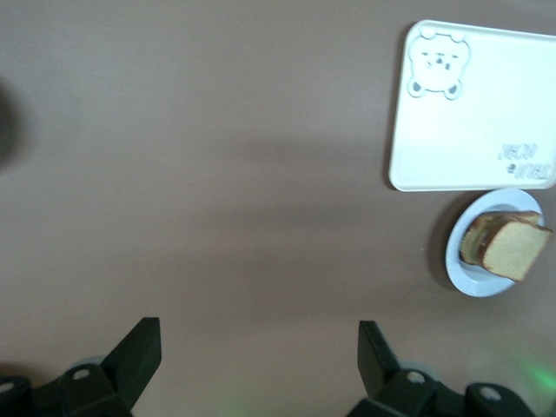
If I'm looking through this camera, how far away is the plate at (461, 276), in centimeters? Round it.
64 cm or so.
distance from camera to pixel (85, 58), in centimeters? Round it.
I'd estimate 42 cm.
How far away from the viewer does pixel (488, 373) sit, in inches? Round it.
About 31 in.
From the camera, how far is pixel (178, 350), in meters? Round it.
Somewhere near 0.56 m.
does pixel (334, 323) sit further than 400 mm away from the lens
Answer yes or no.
yes
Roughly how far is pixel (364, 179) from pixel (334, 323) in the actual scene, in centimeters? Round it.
About 27 cm.
